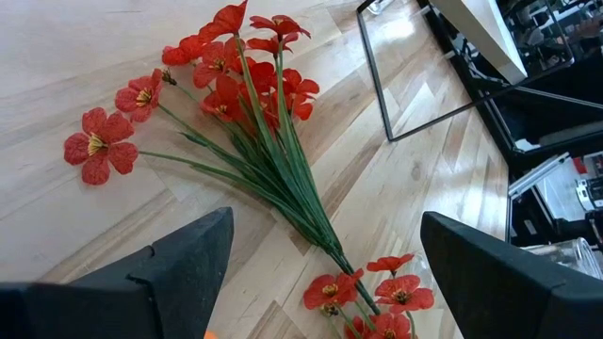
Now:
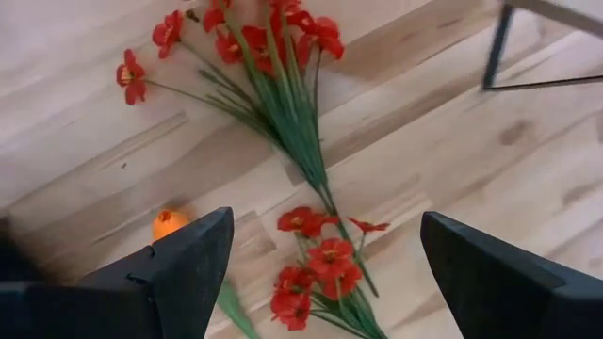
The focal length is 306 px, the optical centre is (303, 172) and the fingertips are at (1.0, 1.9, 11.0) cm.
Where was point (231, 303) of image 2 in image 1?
out of view
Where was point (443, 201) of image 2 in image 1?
[406, 235]
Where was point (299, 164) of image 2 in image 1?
[304, 223]
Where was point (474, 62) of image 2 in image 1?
[377, 122]
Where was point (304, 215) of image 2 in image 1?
[329, 281]
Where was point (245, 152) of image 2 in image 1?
[246, 227]
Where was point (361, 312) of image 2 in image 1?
out of view
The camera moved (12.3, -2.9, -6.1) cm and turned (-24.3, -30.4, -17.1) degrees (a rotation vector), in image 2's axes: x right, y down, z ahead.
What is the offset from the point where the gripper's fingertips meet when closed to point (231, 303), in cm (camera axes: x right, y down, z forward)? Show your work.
Same point in image 1: out of view, so can't triangulate
Estimated depth: about 27.7 cm
Right of the camera: about -6.6 cm
Down from the camera: about 12.0 cm
Offset = (right, down, depth) - fingertips = (-6.6, 12.0, 27.7) - (1.0, 1.9, 11.0) = (-7.6, 10.1, 16.7) cm
Is that point where the fingertips would close? no
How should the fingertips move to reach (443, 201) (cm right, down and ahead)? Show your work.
Same point in image 1: (406, 235)
Lens distortion: small
Corrected for the turn = (406, 235) rotated by (24.3, 30.4, 17.1) degrees = (632, 171)
Shift in x = 632 - 443 = 189 px
Pixels from centre = 632 - 303 = 329 px
Depth = (focal length * move right - pixels from centre * move ahead) / shift = (306 * 12.3 - 329 * (-6.1)) / 189 = (3763.8 - (-2006.9)) / 189 = 5770.7 / 189 = 30.5 cm
Right of the camera = (x - centre x) * depth / focal length = (443 - 303) * 30.5 / 306 = 14.0 cm
Down from the camera = (y - centre y) * depth / focal length = (201 - 172) * 30.5 / 306 = 2.9 cm
Offset = (right, down, depth) - fingertips = (14.0, 2.9, 30.5) - (1.0, 1.9, 11.0) = (13.0, 1.0, 19.5) cm
Is that point where the fingertips would close? no
